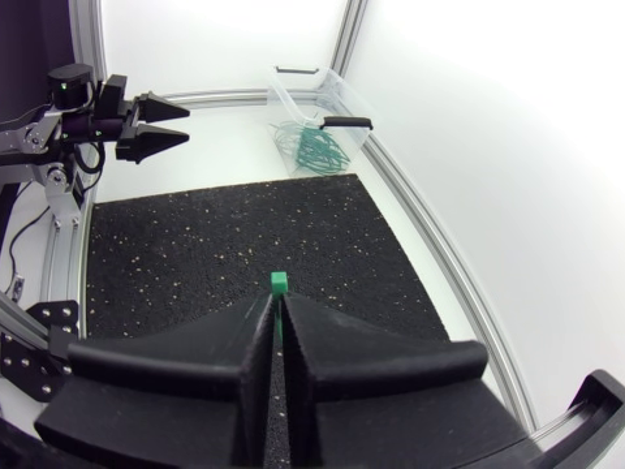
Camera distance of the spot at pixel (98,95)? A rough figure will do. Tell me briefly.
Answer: The camera is 294 mm from the spot at pixel (98,95).
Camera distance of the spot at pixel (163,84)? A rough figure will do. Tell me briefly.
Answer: The camera is 680 mm from the spot at pixel (163,84).
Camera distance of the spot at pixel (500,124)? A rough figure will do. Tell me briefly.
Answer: The camera is 445 mm from the spot at pixel (500,124).
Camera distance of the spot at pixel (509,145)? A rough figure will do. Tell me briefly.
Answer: The camera is 439 mm from the spot at pixel (509,145).
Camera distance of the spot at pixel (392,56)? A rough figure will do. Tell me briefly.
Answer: The camera is 654 mm from the spot at pixel (392,56).
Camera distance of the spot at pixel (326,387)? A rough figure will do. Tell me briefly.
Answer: The camera is 38 mm from the spot at pixel (326,387).
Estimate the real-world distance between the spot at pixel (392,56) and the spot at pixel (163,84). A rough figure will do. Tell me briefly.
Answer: roughly 635 mm
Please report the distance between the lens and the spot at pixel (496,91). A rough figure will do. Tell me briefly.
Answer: I'd estimate 429 mm.
